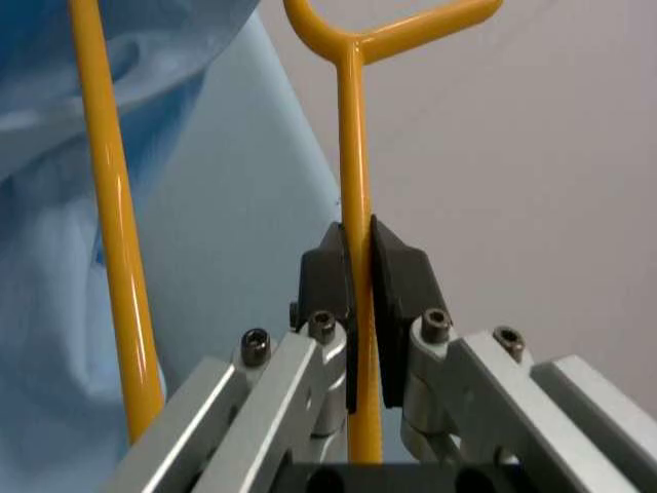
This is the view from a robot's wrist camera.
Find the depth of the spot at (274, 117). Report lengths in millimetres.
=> 627
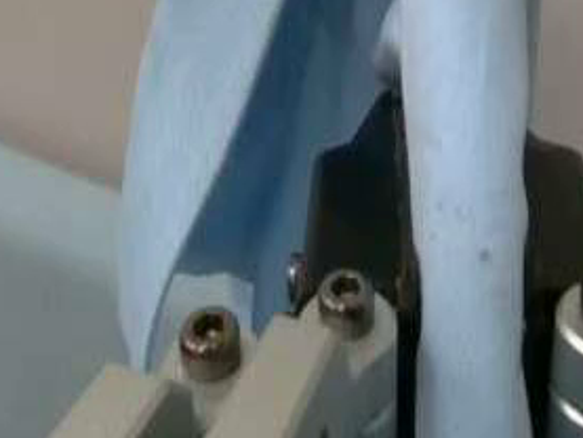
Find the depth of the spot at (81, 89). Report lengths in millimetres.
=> 801
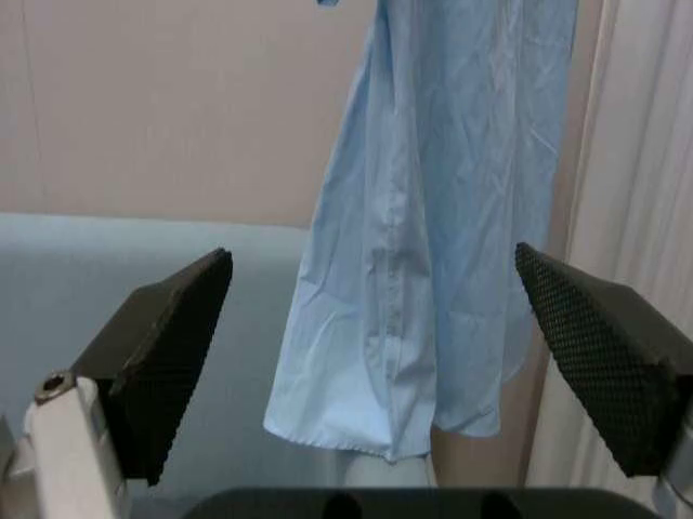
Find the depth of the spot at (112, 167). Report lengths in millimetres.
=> 668
